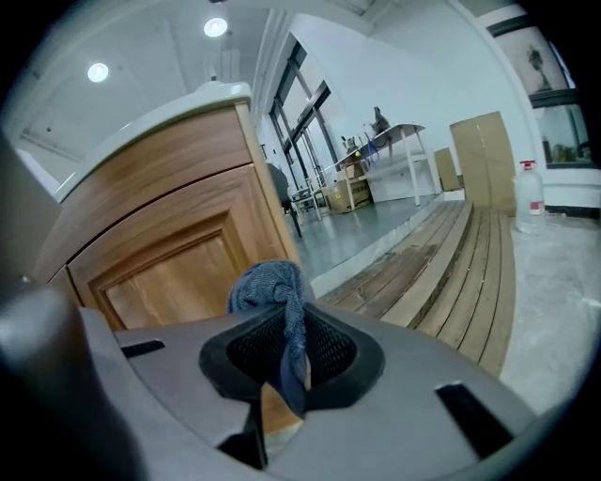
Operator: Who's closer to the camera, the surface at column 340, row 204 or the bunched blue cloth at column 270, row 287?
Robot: Pretty sure it's the bunched blue cloth at column 270, row 287.
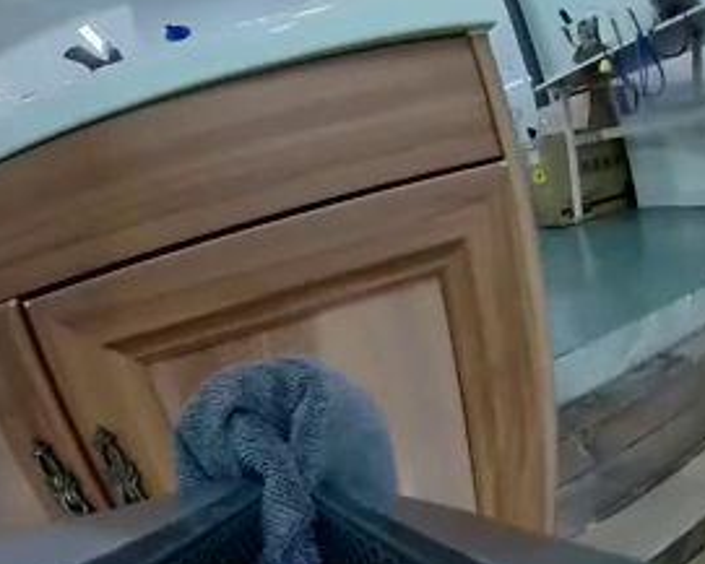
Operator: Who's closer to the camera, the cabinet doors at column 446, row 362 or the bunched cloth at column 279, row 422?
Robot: Pretty sure it's the bunched cloth.
